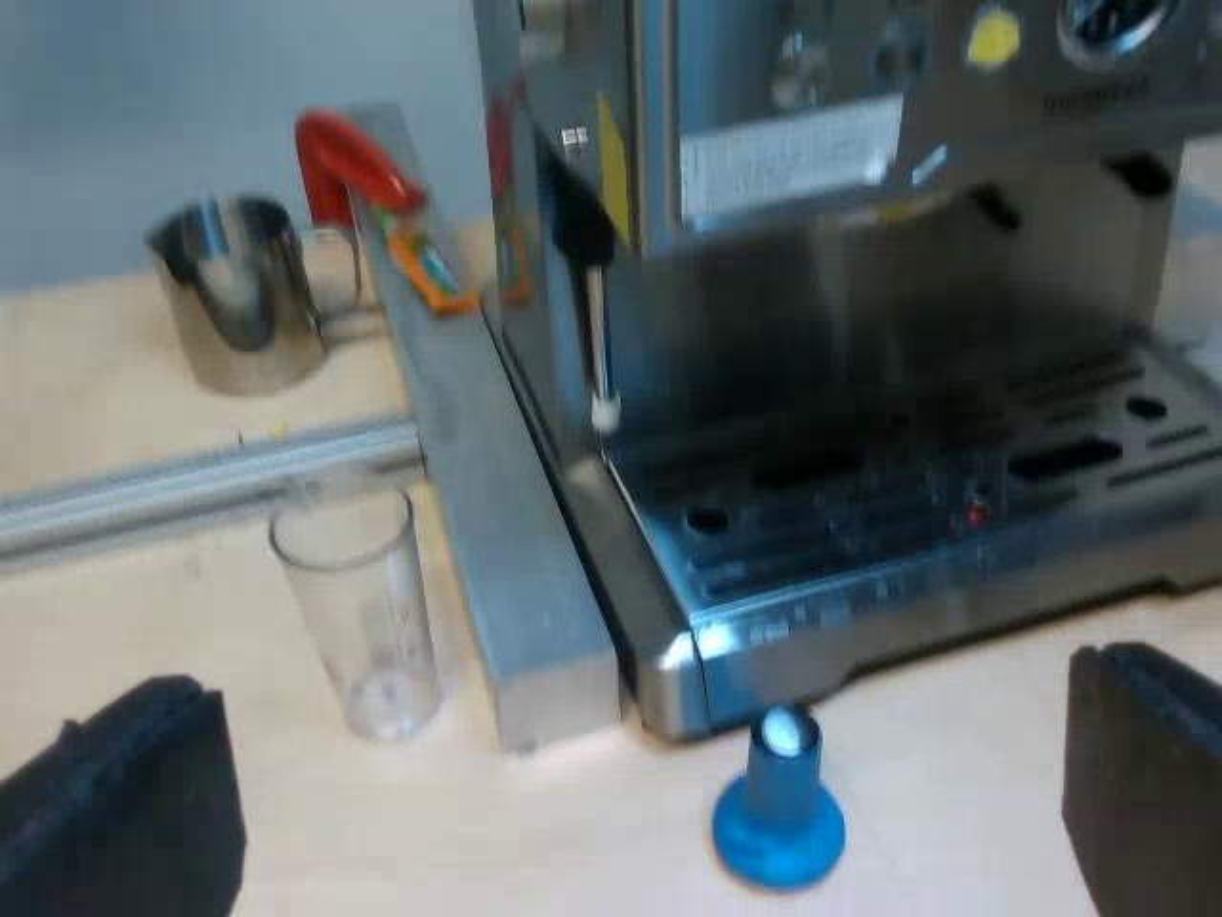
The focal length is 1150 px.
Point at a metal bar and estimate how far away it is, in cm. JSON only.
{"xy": [226, 486], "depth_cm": 58.1}
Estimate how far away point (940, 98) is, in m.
0.342
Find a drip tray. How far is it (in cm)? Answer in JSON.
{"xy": [978, 507], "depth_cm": 50.6}
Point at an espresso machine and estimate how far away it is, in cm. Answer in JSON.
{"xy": [854, 402], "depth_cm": 56.4}
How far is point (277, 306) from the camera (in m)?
0.656
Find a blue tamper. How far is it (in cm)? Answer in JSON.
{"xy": [778, 822], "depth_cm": 42.1}
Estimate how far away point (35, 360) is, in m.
0.712
